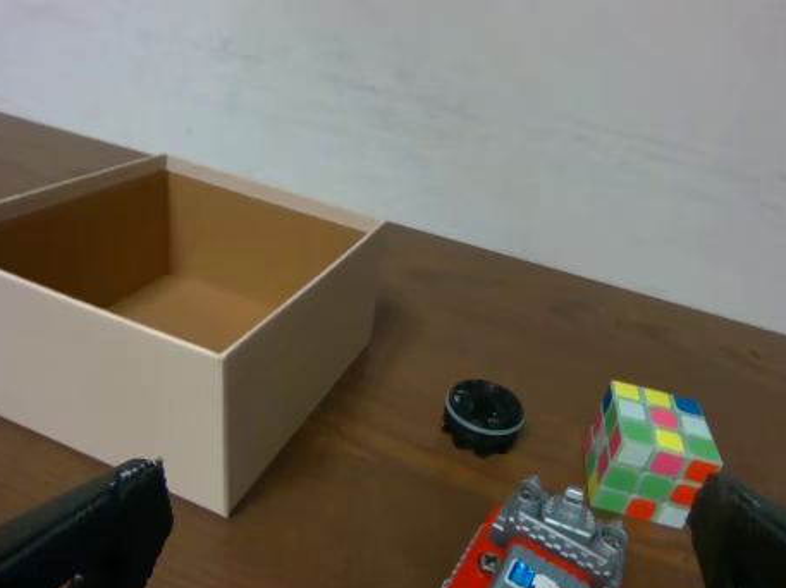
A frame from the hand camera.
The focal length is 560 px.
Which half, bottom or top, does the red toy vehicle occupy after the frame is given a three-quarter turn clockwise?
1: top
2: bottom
1
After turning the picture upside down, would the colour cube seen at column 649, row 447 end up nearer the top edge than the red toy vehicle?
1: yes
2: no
2
